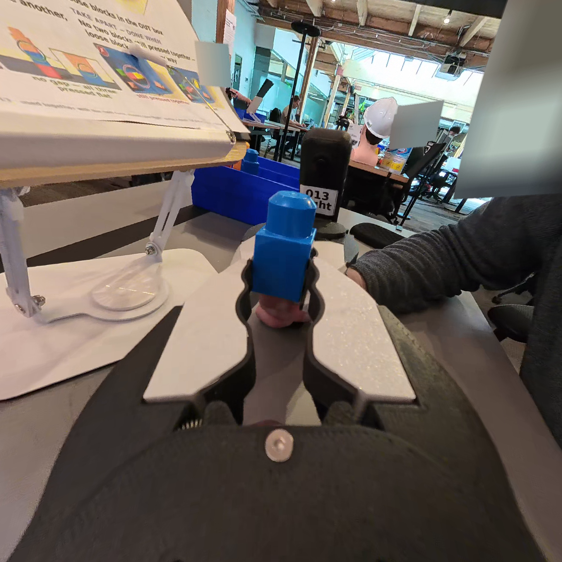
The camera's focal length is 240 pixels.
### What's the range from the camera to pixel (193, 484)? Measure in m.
0.043

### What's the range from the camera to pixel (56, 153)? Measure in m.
0.122

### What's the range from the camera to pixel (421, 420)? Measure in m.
0.057

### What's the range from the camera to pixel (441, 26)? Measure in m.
4.984

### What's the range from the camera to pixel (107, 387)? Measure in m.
0.064

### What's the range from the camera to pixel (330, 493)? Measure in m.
0.043

